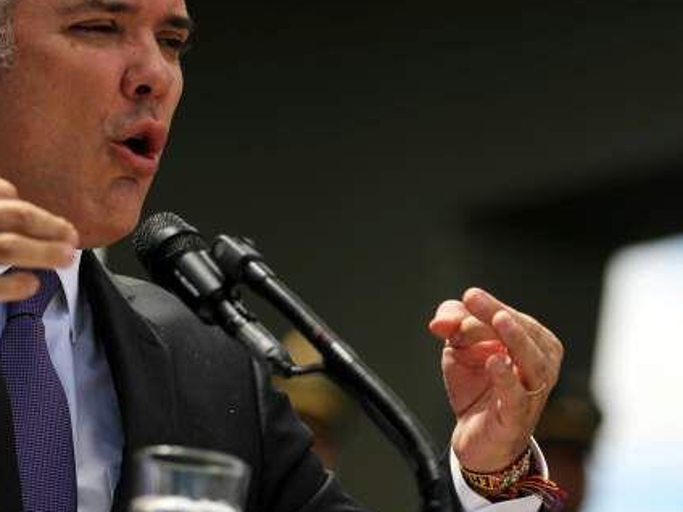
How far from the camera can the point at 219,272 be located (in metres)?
4.64

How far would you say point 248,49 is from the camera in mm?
17578

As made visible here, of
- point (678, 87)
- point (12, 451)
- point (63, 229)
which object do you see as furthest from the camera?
point (678, 87)

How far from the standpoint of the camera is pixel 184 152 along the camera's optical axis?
1766 centimetres

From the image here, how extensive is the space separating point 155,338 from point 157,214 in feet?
1.36

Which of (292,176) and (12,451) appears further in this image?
(292,176)

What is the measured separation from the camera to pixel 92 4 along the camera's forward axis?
5316 mm

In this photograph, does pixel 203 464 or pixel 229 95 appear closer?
pixel 203 464

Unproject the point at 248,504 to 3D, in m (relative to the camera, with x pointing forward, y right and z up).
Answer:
(5.28, -0.10, -0.26)

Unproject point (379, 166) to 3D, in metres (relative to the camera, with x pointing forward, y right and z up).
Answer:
(16.98, 0.13, 0.30)

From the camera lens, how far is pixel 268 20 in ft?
57.3

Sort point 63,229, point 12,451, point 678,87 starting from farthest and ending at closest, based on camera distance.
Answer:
point 678,87
point 12,451
point 63,229

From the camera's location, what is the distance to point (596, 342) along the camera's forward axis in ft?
54.6

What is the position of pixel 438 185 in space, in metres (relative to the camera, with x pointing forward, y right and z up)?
(16.72, 0.32, 0.23)

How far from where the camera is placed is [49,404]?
16.3 ft

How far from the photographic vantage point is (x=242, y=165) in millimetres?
17451

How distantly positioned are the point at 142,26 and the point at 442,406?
10535 millimetres

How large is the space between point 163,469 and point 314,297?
13.2 meters

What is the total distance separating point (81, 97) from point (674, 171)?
34.1 ft

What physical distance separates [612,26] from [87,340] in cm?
1058

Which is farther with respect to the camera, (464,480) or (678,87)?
(678,87)

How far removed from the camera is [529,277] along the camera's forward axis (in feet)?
54.1

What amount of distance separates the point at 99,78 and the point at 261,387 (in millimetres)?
478
